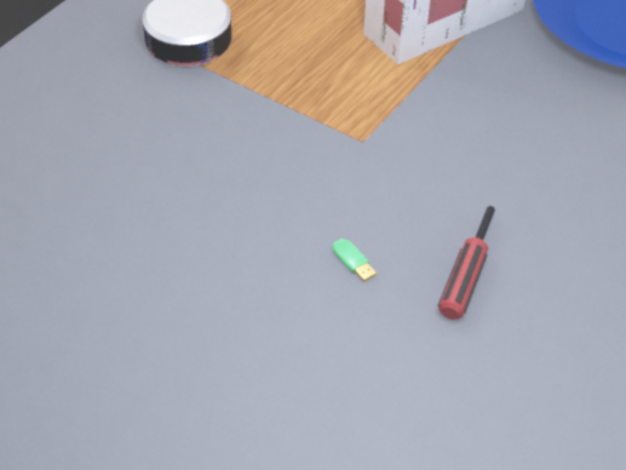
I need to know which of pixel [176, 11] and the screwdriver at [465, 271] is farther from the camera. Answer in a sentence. Out of pixel [176, 11] and the screwdriver at [465, 271], the one further from the camera is pixel [176, 11].
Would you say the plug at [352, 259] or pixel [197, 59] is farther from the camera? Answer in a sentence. Of the plug at [352, 259] and pixel [197, 59], the one with the larger depth is pixel [197, 59].
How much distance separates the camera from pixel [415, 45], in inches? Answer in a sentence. The z-distance from the camera to pixel [415, 45] is 40.8 inches.
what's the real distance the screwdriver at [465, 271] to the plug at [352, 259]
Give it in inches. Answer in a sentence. A straight line from the screwdriver at [465, 271] to the plug at [352, 259] would be 3.5 inches long.
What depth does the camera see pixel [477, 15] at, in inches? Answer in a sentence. Pixel [477, 15] sits 41.8 inches from the camera.
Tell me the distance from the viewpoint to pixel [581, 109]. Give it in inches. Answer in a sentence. Pixel [581, 109] lies at roughly 39.5 inches from the camera.
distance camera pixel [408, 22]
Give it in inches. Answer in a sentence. From where the picture was taken, pixel [408, 22] is about 39.7 inches away.
